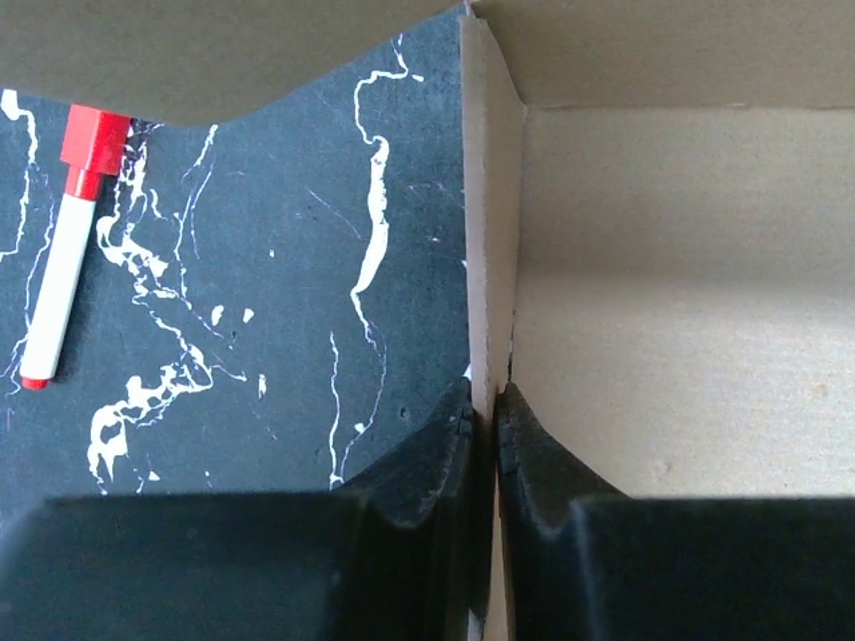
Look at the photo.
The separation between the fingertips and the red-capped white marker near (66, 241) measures 0.158 m.
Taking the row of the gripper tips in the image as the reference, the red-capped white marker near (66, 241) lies above it.
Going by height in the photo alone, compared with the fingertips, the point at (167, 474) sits lower.
